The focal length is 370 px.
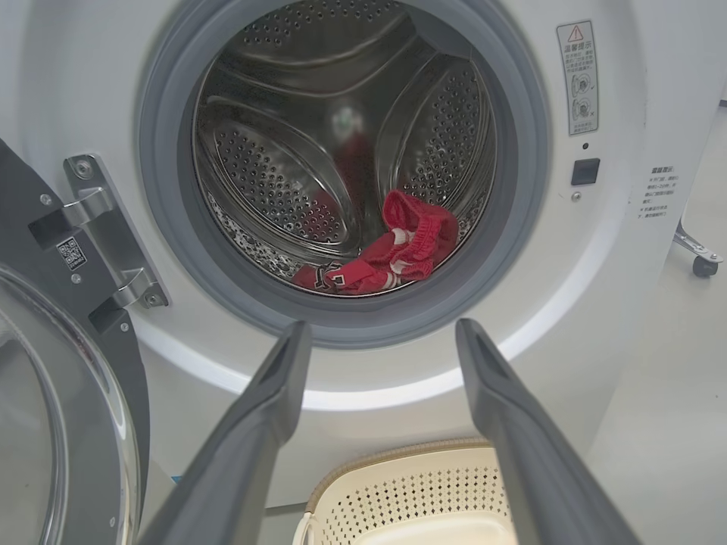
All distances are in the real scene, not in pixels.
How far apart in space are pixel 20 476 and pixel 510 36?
38.7 centimetres

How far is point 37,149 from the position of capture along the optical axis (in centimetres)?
24.2

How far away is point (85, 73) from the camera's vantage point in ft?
0.745

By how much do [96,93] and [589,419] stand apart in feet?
1.872

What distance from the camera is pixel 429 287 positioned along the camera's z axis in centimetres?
37.0

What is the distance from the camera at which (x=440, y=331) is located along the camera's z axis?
365 mm

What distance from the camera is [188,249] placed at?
0.981 ft

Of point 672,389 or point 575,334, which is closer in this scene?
point 575,334

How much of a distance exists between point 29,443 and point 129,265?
136 millimetres

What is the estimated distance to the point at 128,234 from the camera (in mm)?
283

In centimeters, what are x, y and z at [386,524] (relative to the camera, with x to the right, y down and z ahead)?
(2.8, 31.6, 45.9)

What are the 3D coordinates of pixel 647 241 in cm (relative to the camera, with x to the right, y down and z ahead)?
(24.0, -2.5, 30.3)

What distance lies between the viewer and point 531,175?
0.280 m

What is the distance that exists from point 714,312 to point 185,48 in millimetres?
1019

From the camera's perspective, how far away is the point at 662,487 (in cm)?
47.1

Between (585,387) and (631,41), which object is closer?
(631,41)
